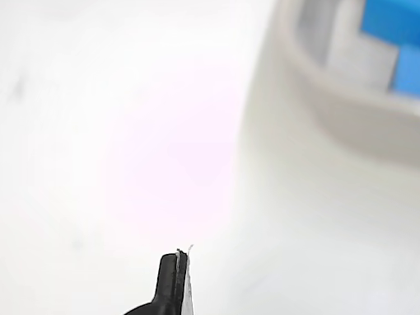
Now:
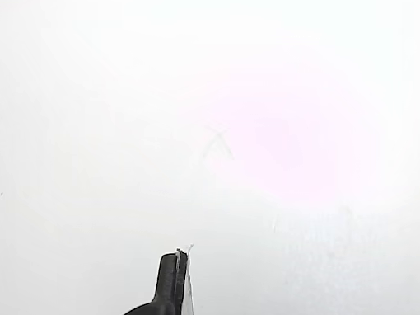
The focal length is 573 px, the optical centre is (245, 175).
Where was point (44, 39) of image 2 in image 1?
out of view
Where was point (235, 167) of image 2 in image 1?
out of view
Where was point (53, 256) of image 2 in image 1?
out of view
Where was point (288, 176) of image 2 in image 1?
out of view
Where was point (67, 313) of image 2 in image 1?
out of view
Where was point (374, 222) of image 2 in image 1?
out of view
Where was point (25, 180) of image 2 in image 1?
out of view
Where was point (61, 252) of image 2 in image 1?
out of view
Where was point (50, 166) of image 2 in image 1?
out of view
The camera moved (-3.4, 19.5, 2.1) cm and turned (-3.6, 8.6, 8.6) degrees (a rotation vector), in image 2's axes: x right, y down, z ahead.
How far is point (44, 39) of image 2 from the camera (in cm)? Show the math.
In image 1: out of view, so can't triangulate
Estimated depth ≈ 23.0 cm
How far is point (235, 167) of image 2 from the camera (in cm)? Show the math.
In image 1: out of view, so can't triangulate
Estimated depth ≈ 21.2 cm
